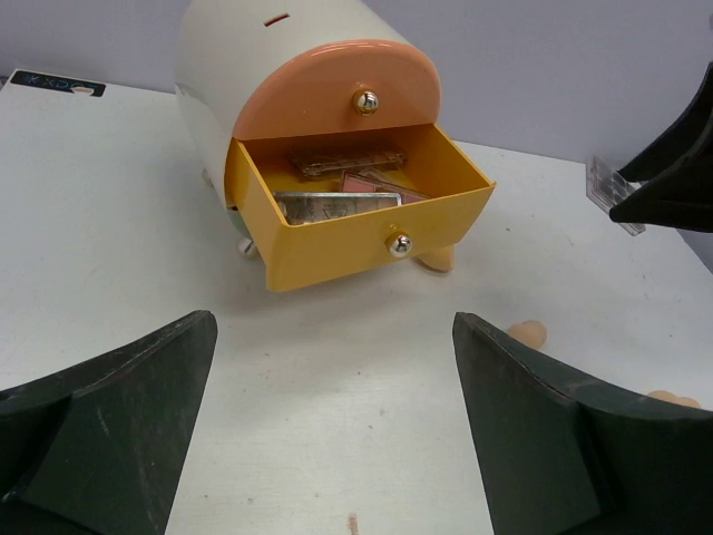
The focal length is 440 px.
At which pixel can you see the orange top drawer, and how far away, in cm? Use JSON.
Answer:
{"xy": [334, 95], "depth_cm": 35.9}

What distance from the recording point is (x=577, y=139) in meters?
0.828

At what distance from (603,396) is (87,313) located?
0.443m

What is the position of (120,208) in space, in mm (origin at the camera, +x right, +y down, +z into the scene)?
(-260, -72, 498)

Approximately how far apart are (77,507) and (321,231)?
26.3cm

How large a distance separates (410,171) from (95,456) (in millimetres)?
460

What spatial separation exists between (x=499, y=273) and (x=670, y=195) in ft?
0.831

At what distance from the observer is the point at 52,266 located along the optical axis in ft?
1.411

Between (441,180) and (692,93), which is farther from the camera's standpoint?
(692,93)

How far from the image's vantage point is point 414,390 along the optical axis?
45.1cm

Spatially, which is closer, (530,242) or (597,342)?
(597,342)

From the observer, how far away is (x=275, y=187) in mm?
442

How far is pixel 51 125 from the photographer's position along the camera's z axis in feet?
1.807

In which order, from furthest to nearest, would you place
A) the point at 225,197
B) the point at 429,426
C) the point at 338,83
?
the point at 429,426, the point at 225,197, the point at 338,83

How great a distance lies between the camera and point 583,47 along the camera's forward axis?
0.683 meters

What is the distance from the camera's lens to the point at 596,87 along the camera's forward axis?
744 millimetres

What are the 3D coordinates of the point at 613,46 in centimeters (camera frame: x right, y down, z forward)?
(42.2, -35.9, 68.8)

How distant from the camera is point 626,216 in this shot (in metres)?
0.392
